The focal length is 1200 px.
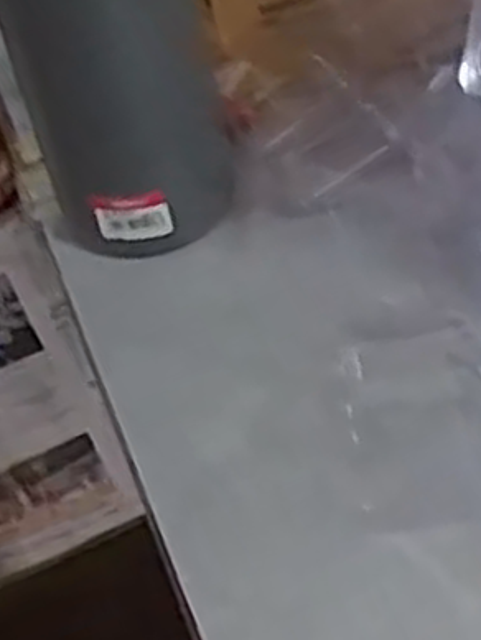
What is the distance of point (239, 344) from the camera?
0.510 meters

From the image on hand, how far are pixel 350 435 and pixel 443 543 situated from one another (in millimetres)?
59

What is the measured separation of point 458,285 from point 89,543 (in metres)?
0.430

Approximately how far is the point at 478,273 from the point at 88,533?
45.8cm

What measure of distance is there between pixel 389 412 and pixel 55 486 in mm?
500

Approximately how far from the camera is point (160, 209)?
527 millimetres

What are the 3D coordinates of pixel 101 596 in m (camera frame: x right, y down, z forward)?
(-0.096, 0.191, 0.869)

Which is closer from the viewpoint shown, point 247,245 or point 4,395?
point 247,245

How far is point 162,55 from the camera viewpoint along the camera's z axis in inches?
20.01

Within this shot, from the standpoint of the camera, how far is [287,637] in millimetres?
426

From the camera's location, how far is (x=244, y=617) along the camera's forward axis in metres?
0.431

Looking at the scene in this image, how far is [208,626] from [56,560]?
0.437 meters

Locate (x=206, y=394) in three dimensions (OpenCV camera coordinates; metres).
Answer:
(-0.013, 0.029, 0.492)

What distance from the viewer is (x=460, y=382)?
48.1 centimetres

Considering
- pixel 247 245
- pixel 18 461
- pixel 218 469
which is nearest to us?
pixel 218 469

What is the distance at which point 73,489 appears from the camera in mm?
924

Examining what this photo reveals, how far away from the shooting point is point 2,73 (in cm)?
67.7

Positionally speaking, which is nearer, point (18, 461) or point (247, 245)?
point (247, 245)

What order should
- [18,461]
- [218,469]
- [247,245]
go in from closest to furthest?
[218,469] → [247,245] → [18,461]

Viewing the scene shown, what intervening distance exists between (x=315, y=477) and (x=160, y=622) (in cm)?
57.7

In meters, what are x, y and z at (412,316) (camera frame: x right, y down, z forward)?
(0.072, -0.001, 0.500)

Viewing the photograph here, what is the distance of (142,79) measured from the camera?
51.7cm
